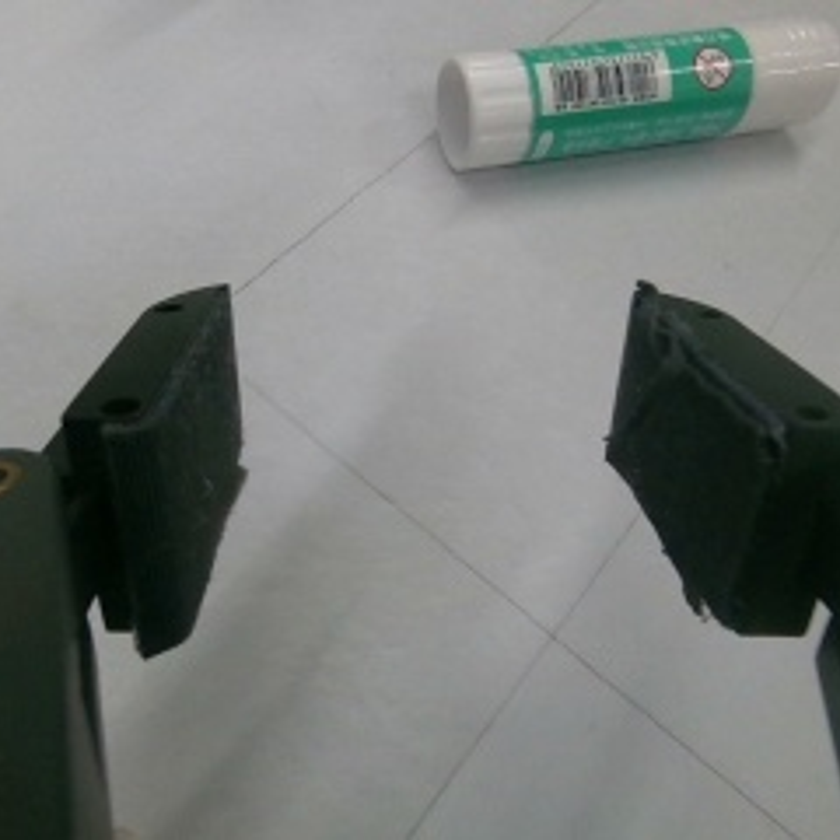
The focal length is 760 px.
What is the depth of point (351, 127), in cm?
18.7
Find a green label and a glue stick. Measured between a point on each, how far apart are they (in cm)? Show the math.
Green label: pixel (659, 89), depth ≈ 17.2 cm
Glue stick: pixel (544, 103), depth ≈ 16.7 cm
Difference across the image ≈ 2.8 cm
Depth difference = 17.2 - 16.7 = 0.5 cm
Distance = √(difference across the image² + depth difference²) = √(2.8² + 0.5²) = 2.8 cm
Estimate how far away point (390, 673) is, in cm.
12.9
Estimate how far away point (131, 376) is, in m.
0.078
